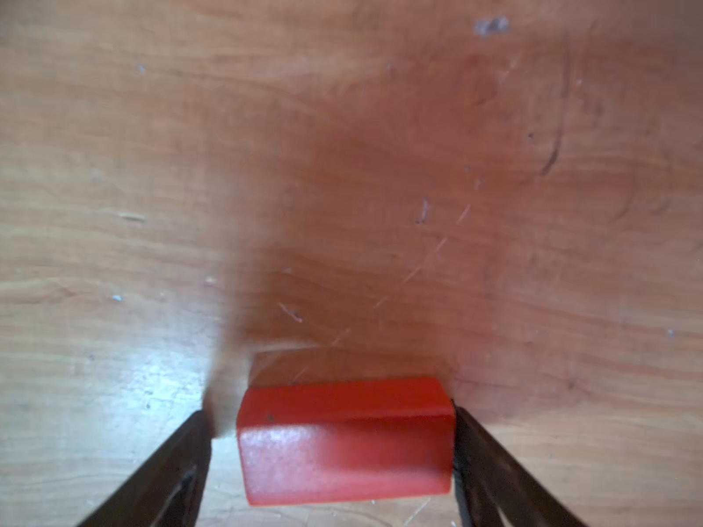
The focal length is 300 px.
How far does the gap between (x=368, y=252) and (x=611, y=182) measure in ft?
0.239

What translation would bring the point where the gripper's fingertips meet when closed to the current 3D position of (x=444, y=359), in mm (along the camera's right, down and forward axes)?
(37, -19, 6)

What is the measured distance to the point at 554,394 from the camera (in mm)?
108

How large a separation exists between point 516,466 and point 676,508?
0.107 meters

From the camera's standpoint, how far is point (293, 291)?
91 millimetres

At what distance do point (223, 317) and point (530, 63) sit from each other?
0.362 ft

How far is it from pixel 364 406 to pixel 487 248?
58 millimetres

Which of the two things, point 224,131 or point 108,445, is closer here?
point 224,131

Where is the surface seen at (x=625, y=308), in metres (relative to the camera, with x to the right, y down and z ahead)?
(0.087, 0.013, 0.102)

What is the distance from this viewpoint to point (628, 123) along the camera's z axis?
88 mm

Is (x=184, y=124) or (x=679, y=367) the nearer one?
(x=184, y=124)

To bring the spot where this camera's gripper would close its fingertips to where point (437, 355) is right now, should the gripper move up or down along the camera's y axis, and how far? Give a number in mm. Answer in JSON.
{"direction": "up", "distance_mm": 21}

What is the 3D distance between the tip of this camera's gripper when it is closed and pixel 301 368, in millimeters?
20

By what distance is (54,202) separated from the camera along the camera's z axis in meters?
0.079

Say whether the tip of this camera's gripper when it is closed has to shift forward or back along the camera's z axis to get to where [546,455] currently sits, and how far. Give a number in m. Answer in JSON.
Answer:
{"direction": "forward", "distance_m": 0.018}

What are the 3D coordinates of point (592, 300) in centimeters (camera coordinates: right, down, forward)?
(7.6, 1.1, 10.0)

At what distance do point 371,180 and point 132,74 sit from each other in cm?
6.9

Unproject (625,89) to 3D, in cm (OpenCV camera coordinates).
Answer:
(7.4, -4.4, 8.6)

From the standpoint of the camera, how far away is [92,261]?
0.273ft

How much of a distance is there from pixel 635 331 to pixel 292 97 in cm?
12.8

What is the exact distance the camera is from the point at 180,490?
0.256 ft

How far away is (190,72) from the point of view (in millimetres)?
75

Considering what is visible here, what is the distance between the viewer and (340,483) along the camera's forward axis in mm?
90

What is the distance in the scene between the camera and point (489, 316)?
9.9cm

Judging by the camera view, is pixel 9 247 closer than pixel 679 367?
Yes
